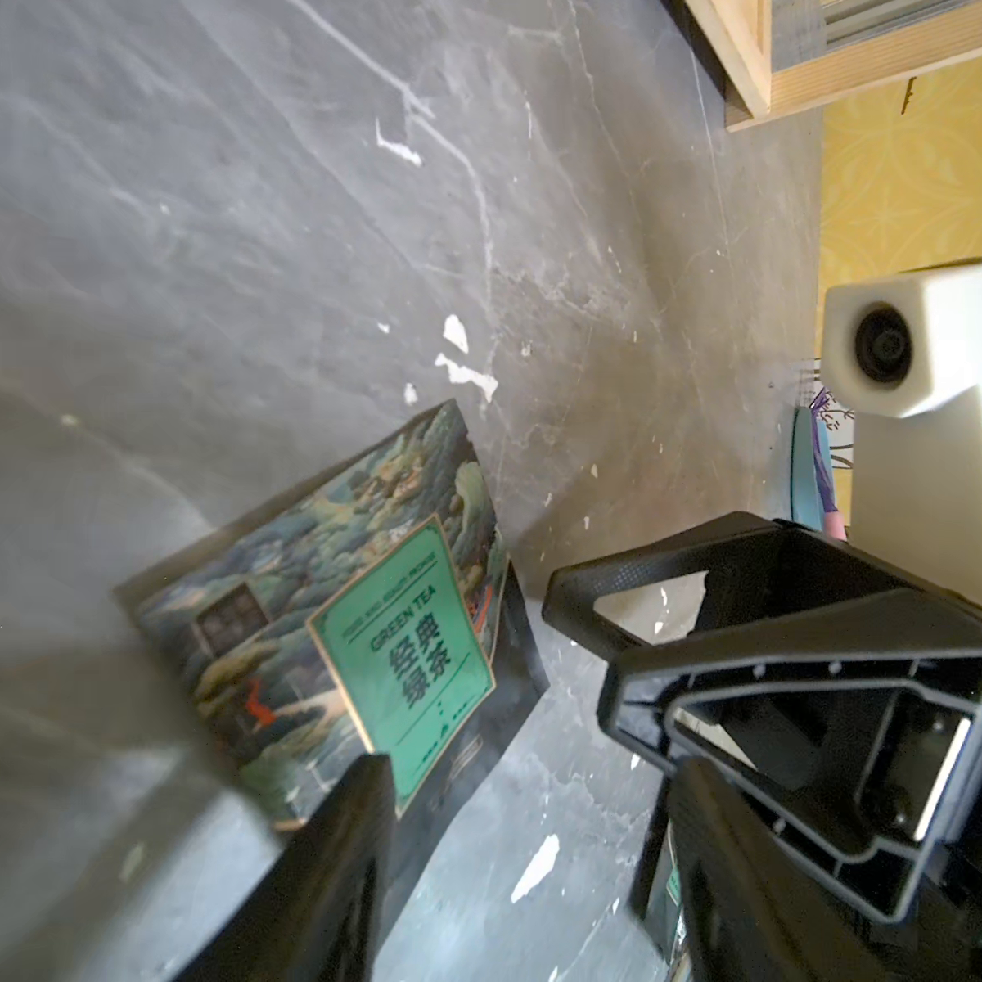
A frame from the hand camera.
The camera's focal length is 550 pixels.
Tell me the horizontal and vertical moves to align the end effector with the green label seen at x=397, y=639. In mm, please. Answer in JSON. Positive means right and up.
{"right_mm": -28, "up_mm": 2}
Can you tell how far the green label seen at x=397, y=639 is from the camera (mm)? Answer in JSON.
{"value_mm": 123}
